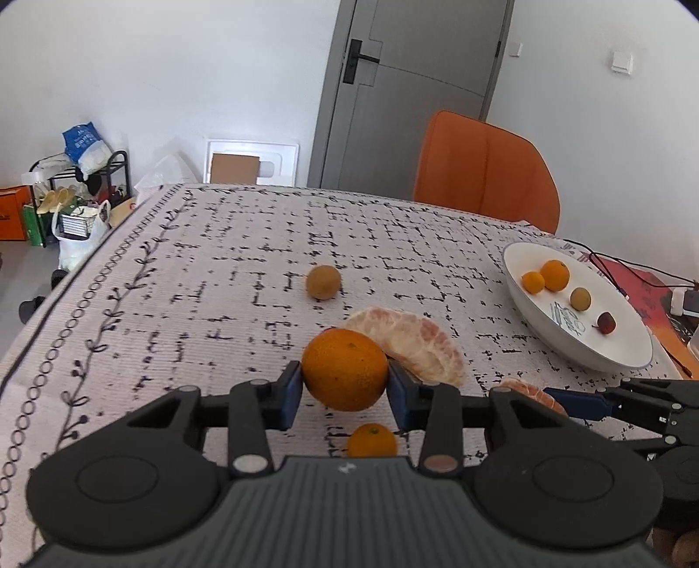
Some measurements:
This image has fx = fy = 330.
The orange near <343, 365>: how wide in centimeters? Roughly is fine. Approx. 4cm.
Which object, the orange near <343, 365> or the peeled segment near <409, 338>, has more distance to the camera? The peeled segment.
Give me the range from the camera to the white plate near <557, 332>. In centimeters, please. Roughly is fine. Approx. 22cm.
